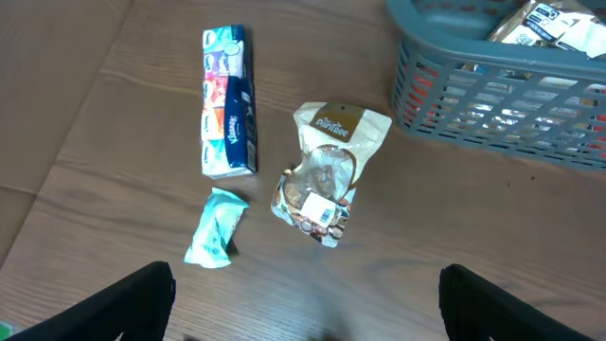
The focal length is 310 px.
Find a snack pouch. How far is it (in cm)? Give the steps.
Pixel: (344, 129)
Opposite edges: (296, 225), (348, 105)
Span in pixels = sqrt((348 - 296)^2 + (225 - 105)^2) = 131 px
True span ≈ 20.5 cm
Depth = focal length * true span / span in pixels = 310 * 20.5 / 131 = 48.5 cm
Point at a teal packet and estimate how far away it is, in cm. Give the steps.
Pixel: (225, 206)
Opposite edges: (204, 266), (233, 194)
Span in pixels = sqrt((233 - 204)^2 + (266 - 194)^2) = 78 px
True span ≈ 11.4 cm
Depth = focal length * true span / span in pixels = 310 * 11.4 / 78 = 45.3 cm
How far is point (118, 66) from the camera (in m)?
0.605
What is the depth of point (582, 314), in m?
0.417
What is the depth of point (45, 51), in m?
0.542
